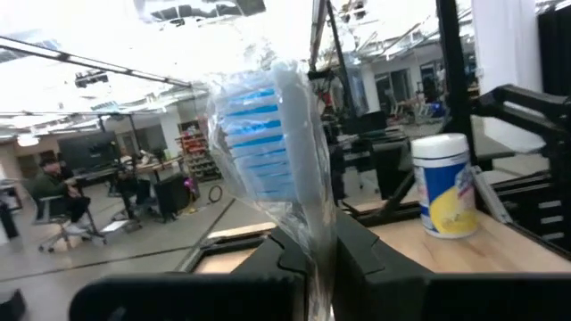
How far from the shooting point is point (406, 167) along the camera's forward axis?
1134mm

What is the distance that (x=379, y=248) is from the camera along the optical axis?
2.75 inches

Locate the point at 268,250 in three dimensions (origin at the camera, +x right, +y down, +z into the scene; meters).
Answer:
(-0.004, 0.020, 0.067)

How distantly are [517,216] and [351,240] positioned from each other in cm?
97.5

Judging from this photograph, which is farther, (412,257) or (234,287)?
(412,257)

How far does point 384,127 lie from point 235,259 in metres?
1.011

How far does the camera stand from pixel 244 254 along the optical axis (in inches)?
31.82

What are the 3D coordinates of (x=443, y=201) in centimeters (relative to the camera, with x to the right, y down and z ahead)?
(34.7, 8.3, 64.0)

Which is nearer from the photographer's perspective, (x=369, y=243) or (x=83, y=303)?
(x=83, y=303)

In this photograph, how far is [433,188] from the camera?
648 millimetres

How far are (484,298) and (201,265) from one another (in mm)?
849

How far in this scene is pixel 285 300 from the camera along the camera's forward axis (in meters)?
0.037

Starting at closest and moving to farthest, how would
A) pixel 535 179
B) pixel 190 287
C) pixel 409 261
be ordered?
1. pixel 190 287
2. pixel 409 261
3. pixel 535 179

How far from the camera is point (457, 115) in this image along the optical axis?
0.707 m

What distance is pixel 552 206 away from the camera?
807 millimetres

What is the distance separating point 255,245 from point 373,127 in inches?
35.69

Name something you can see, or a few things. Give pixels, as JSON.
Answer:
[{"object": "wrapped blue toothbrush", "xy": [272, 147]}]

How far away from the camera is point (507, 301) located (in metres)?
0.036
